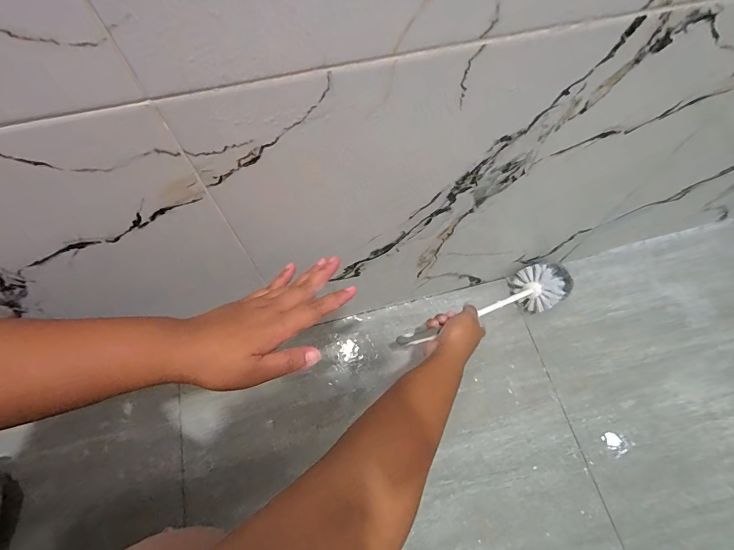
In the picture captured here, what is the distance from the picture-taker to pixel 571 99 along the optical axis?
321mm

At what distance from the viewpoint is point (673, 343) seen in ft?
2.14

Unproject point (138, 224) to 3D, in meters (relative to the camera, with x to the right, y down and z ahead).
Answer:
(-0.195, -0.043, 0.323)

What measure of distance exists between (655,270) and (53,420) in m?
1.09

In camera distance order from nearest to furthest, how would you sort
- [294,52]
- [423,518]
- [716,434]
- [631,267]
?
[294,52] < [423,518] < [716,434] < [631,267]

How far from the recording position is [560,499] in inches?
21.81

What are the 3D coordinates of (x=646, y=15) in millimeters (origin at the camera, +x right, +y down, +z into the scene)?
(196, -182, 266)

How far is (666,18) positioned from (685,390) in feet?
1.96

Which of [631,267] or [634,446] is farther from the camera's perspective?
[631,267]

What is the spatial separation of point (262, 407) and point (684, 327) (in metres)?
0.74

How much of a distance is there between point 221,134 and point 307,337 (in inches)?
17.66

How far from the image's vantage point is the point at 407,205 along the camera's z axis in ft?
1.32

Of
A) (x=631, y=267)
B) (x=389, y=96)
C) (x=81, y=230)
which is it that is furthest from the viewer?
(x=631, y=267)

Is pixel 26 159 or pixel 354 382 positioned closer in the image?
pixel 26 159

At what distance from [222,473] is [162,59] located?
0.57m

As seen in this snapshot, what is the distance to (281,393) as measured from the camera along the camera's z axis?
24.57 inches

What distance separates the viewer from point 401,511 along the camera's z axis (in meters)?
0.29

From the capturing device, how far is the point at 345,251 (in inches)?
17.85

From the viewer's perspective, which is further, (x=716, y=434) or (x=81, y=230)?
(x=716, y=434)

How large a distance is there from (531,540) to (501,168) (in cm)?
51.4

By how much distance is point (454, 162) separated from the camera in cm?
35.6

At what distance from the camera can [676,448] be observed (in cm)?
59.2

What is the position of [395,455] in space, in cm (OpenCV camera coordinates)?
(2.3, 14.6, 30.7)
